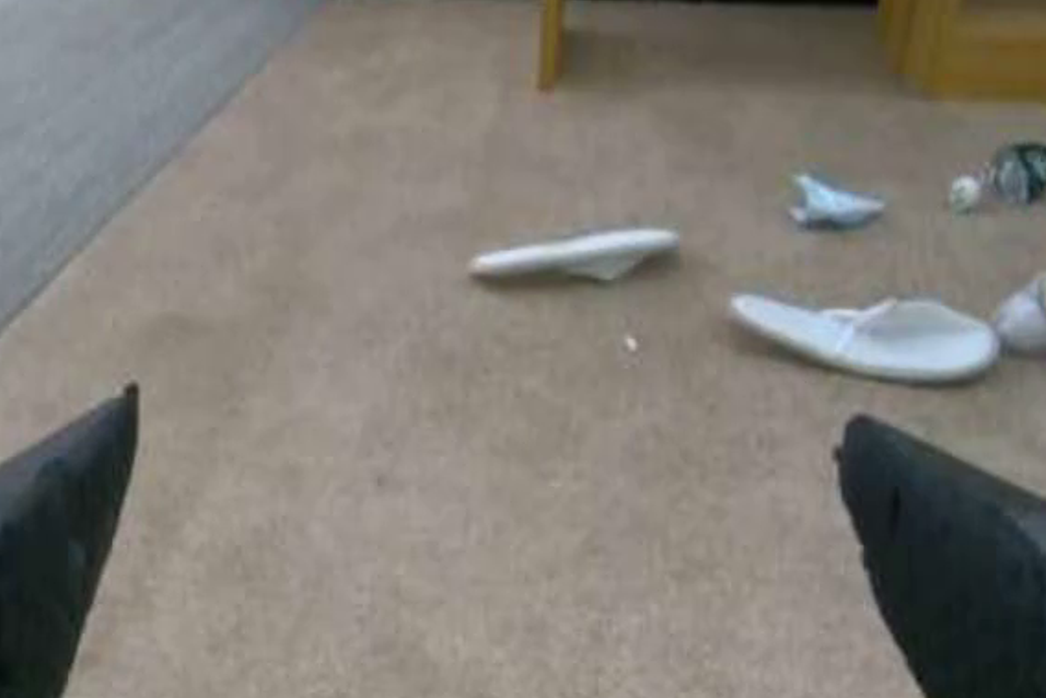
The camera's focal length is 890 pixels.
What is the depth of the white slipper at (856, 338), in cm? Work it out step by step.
Actual size ≈ 23.1 cm
Endpoints: (760, 334), (999, 345)
Size in the image = √((999 − 760)² + (345 − 334)²) = 239 px
Distance = focal length × actual size / size in the image = 890 × 23.1 / 239 = 86.0 cm
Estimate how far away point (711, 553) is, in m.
0.72
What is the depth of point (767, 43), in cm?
180.0
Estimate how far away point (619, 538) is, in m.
0.73
